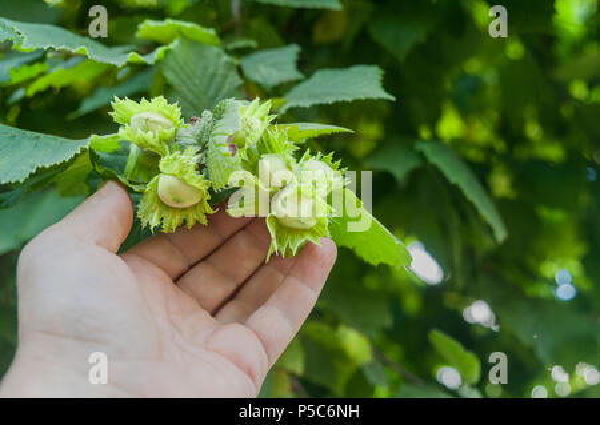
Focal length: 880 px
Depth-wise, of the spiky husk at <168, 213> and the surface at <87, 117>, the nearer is the spiky husk at <168, 213>.
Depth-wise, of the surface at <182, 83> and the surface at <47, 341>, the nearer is the surface at <47, 341>.
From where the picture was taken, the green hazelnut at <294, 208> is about 344 mm away.
